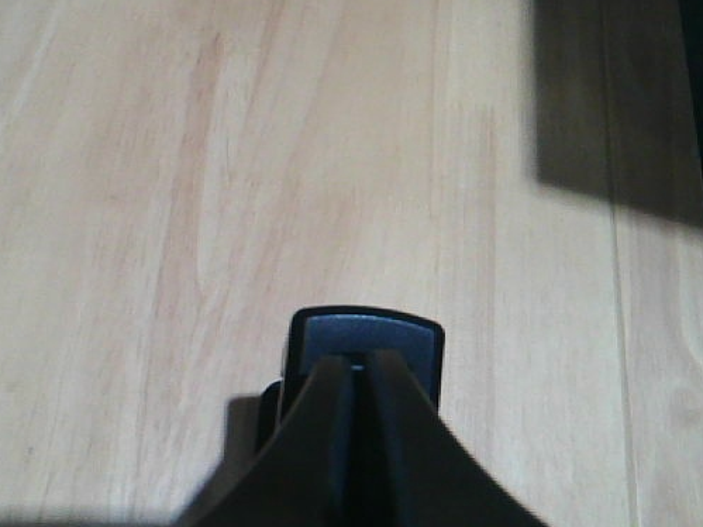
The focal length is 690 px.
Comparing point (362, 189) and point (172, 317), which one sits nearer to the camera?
point (172, 317)

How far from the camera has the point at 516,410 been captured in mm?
220

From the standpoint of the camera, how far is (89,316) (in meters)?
0.20

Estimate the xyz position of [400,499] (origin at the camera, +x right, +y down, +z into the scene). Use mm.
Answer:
(5, 25, 76)

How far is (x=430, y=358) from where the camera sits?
0.13 m

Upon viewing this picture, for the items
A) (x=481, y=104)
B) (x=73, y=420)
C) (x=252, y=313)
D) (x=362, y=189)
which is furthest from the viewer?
(x=481, y=104)

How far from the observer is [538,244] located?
0.808 feet

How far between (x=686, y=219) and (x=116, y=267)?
0.21 m

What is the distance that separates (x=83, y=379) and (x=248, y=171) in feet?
0.27

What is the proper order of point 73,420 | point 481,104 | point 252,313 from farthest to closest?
point 481,104, point 252,313, point 73,420

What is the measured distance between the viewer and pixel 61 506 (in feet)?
0.59

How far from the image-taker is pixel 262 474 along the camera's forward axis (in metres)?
0.08

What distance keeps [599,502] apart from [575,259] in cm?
8.0

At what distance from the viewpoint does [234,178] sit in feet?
0.75

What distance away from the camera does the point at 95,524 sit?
7.11 inches

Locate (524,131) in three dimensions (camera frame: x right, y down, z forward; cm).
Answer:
(6.7, -5.1, 26.5)

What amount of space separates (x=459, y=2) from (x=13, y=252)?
0.20m

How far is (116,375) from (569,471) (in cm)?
13.7

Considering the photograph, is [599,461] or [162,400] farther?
[599,461]

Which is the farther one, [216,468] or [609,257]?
[609,257]

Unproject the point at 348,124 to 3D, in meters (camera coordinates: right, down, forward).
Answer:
(-0.001, -0.050, 0.248)

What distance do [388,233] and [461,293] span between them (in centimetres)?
3.2

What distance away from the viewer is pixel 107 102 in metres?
0.23
